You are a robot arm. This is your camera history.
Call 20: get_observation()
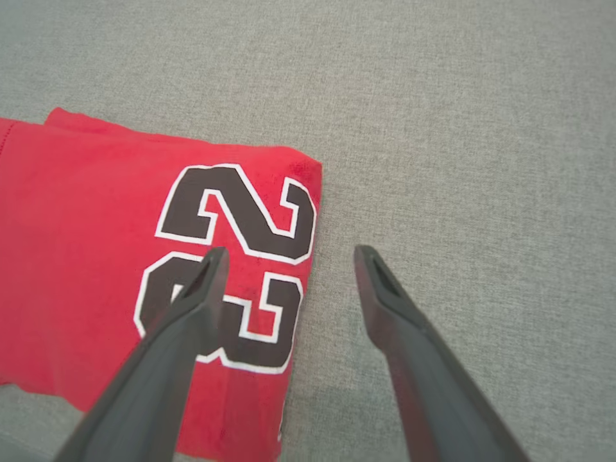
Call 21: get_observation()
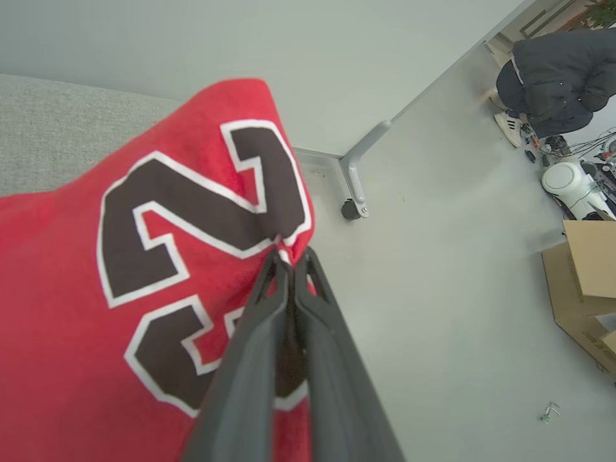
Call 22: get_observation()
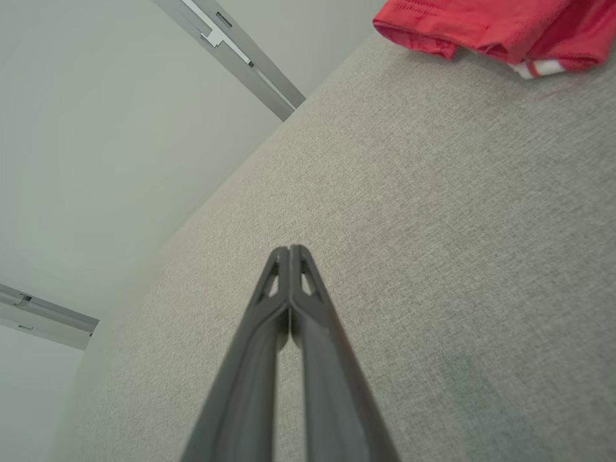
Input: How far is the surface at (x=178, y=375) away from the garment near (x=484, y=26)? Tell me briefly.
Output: Looks like 350 millimetres.
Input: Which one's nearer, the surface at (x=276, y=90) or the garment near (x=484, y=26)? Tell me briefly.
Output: Closer: the garment near (x=484, y=26)
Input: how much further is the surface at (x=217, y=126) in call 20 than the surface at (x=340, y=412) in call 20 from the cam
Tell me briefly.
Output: 50 millimetres.
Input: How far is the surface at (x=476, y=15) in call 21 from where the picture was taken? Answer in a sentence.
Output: The depth is 628 millimetres.
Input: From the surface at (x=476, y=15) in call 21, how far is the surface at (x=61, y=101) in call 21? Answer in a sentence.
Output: I get 728 millimetres.
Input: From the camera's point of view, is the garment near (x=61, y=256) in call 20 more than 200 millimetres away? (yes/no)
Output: no
